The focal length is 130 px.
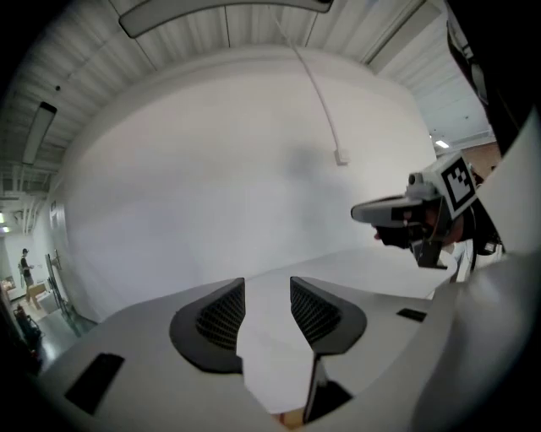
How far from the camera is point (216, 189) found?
2.084 ft

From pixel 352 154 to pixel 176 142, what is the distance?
1.090m

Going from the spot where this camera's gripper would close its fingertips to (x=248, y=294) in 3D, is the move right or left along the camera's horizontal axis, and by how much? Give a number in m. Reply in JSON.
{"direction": "left", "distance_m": 0.100}

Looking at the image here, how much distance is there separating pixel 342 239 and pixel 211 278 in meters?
0.817

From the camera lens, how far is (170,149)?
589 millimetres

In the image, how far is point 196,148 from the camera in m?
0.607

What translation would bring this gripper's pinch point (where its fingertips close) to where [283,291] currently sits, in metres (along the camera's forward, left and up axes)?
(0.386, -0.057, -0.268)

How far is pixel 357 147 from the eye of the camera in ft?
2.282

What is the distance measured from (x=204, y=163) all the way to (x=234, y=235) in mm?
428

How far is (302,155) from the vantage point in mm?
667

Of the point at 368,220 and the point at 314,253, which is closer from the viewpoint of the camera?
the point at 368,220

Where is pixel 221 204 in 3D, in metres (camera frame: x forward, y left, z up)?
(0.643, 0.242, 0.063)

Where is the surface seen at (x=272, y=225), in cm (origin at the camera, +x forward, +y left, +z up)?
(67.4, -2.3, -4.9)

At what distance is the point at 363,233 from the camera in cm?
73.5

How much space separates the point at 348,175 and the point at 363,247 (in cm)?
47.7

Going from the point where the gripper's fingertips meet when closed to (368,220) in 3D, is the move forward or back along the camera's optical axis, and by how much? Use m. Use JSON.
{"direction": "forward", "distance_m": 0.060}

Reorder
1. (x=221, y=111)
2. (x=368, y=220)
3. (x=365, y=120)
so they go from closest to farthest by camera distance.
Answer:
1. (x=368, y=220)
2. (x=221, y=111)
3. (x=365, y=120)

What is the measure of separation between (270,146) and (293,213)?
1.278 feet

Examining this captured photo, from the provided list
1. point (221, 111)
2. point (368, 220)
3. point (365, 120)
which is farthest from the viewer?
point (365, 120)

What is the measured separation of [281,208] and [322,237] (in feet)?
0.985

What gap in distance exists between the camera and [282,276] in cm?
61.9

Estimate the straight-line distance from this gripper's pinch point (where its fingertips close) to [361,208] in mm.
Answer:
164

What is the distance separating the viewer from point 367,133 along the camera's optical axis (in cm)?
69.6

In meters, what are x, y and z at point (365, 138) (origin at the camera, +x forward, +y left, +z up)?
(0.697, -0.697, 0.559)

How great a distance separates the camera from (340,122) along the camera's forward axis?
26.46 inches

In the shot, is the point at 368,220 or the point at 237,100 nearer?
the point at 368,220
